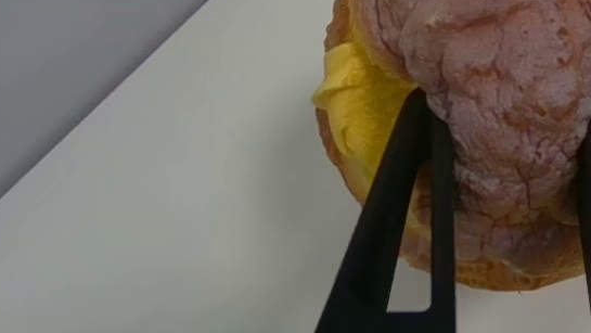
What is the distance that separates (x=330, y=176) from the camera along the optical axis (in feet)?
0.78

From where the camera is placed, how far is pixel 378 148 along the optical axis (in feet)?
0.42

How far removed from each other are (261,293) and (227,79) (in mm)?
80

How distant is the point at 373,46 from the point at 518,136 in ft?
0.10

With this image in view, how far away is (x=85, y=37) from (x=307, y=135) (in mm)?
79

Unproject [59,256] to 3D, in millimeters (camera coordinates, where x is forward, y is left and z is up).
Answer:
(262, 78, -30)

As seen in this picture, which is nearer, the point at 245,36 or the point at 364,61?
the point at 364,61

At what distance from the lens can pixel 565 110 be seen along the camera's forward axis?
3.77 inches

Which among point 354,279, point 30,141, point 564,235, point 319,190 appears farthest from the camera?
point 30,141

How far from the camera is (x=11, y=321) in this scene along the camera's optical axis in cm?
25.9

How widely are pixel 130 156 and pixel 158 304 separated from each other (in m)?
0.06

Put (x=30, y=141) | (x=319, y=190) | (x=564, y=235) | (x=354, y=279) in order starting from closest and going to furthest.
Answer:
(x=354, y=279) → (x=564, y=235) → (x=319, y=190) → (x=30, y=141)

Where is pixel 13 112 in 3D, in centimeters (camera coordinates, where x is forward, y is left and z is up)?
(24.9, 8.8, 1.8)

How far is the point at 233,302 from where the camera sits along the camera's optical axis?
0.768ft

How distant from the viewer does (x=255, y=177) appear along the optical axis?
0.25m

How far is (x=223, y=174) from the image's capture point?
25.1 centimetres

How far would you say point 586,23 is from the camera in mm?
99

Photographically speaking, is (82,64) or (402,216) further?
(82,64)

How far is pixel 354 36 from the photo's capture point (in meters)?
0.13

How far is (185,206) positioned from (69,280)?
45 mm

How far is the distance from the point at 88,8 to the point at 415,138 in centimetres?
16.2

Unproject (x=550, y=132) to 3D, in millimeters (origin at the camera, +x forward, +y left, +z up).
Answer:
(98, -37, 5)

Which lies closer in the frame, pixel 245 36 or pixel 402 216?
pixel 402 216
